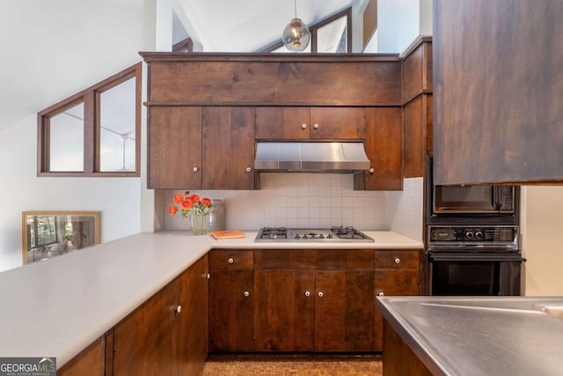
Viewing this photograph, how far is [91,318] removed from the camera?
963 millimetres

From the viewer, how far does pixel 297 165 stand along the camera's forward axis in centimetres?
237

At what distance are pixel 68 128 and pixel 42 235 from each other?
137 cm

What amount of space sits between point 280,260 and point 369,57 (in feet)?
6.15

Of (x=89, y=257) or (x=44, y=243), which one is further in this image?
(x=44, y=243)

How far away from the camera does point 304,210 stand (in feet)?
9.73

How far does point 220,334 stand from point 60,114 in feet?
11.1

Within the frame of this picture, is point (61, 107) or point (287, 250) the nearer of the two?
point (287, 250)

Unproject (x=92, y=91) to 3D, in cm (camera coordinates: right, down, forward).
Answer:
(-229, -118, 357)

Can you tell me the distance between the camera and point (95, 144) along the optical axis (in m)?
3.58

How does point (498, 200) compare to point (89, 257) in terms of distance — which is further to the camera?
point (498, 200)

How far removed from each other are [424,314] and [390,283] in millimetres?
1385

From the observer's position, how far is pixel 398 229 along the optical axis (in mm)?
2709

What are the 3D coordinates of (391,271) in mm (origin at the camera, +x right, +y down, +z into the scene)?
(856, 653, 2299)

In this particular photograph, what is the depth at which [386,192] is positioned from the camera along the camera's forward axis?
116 inches

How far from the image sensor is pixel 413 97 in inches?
92.6

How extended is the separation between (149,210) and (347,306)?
194cm

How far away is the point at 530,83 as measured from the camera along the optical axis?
16.3 inches

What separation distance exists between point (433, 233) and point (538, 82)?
2.04 m

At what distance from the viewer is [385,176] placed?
2.58m

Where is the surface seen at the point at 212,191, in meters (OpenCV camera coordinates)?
(-0.69, 0.04, 2.95)

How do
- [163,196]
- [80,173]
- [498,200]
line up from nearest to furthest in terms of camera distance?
[498,200], [163,196], [80,173]

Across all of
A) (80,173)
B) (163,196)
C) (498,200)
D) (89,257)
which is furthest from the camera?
(80,173)
